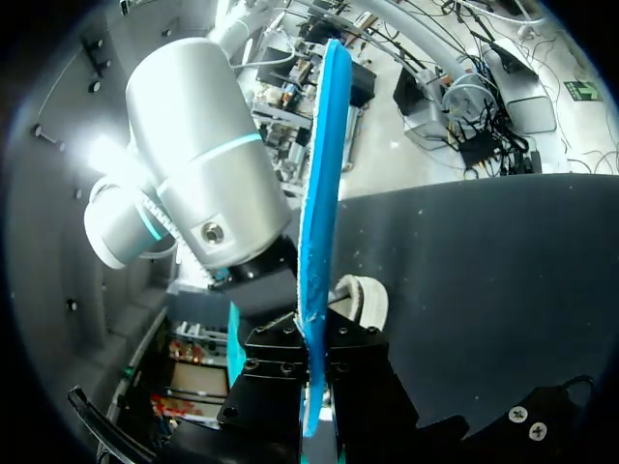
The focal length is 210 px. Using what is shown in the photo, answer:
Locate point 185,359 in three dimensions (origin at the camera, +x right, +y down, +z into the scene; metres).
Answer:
(-2.671, 2.474, 3.001)

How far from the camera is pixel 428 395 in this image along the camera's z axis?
152 millimetres

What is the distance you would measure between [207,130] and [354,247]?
30.4cm

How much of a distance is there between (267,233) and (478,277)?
19.7cm

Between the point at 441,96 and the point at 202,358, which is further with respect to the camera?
the point at 202,358

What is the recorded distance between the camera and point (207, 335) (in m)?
3.479

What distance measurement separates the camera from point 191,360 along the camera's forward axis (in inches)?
119.82

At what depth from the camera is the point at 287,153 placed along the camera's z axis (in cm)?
318.4

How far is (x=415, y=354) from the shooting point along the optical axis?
0.634 ft

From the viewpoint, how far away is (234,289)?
0.163 m

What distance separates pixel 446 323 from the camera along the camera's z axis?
17.1 cm

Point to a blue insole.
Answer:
[319, 185]

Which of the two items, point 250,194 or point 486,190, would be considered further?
point 486,190

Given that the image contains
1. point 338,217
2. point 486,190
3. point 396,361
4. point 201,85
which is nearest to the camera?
point 201,85

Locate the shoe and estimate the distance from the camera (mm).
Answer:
(368, 297), 252 mm

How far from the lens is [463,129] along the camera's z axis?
652 millimetres

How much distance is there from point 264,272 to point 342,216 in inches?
11.26

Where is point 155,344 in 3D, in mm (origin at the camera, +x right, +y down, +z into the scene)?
(-3516, 2332, 2972)

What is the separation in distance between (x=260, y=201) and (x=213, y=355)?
4522 millimetres
